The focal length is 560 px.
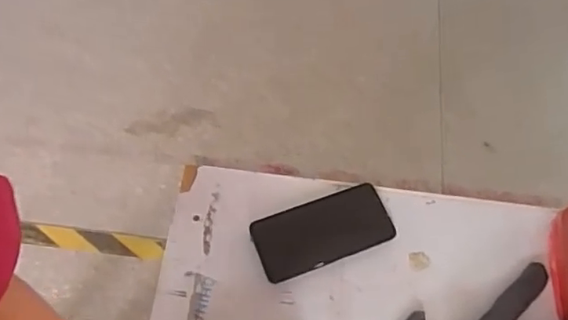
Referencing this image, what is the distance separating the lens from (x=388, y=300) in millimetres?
656

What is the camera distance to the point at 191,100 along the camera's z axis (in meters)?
1.70

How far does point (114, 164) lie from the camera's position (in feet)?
5.27

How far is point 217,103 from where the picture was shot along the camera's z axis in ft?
5.57

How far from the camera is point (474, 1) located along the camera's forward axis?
2232 mm

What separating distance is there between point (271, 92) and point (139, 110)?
1.325ft

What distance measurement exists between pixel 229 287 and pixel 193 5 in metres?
1.54

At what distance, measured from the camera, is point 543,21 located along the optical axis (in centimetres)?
217.4

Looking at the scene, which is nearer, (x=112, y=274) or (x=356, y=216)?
(x=356, y=216)

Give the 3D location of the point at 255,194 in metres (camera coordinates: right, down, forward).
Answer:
(-0.035, 0.043, 0.694)

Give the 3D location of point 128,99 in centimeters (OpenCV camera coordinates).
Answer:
(-47.7, -18.6, 172.2)

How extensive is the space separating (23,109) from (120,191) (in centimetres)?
43.3

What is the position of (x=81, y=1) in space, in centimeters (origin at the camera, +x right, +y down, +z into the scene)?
(-72.5, -57.0, 201.5)

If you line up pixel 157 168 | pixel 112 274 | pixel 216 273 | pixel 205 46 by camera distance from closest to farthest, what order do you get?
pixel 216 273
pixel 112 274
pixel 157 168
pixel 205 46

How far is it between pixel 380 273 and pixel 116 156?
3.666 feet

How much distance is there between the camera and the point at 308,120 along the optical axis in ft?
5.41

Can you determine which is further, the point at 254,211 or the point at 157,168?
the point at 157,168

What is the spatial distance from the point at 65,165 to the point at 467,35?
159.3 cm

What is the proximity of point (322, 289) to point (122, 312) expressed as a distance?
2.810ft

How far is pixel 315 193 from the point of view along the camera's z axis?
0.69m

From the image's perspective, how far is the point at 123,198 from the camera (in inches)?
62.97

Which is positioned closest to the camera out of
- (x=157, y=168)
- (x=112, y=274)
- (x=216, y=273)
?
(x=216, y=273)

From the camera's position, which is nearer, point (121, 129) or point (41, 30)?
point (121, 129)
